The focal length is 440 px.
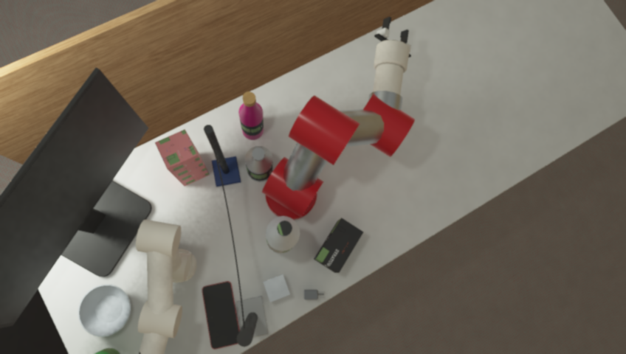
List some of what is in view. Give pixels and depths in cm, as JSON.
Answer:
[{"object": "box", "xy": [181, 158], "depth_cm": 98.4}, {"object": "phone", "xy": [221, 314], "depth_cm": 111.2}, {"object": "bottle", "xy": [251, 116], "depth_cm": 106.6}, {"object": "plug", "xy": [311, 294], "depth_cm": 112.1}]

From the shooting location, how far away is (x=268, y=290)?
1.09 metres

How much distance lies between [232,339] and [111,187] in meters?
0.50

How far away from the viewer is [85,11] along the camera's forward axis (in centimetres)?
201.8

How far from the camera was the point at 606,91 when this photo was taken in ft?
4.47

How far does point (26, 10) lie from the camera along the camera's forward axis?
199.2 cm

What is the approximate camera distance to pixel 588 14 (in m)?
1.42

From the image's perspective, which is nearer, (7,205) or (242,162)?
(7,205)

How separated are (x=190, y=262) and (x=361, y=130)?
1.688 ft

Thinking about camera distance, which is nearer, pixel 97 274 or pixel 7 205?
pixel 7 205

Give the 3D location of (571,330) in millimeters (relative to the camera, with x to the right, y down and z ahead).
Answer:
(1116, 666, 1923)

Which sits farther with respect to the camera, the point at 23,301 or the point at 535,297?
the point at 535,297

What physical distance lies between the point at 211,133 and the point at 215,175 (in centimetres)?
34.9

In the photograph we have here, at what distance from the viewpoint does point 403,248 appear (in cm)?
120.0

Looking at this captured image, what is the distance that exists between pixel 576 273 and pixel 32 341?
2179 mm

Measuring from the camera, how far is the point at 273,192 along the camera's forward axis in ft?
3.44

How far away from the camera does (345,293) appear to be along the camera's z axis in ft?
6.12

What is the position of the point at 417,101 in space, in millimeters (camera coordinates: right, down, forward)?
(304, -220, 1295)
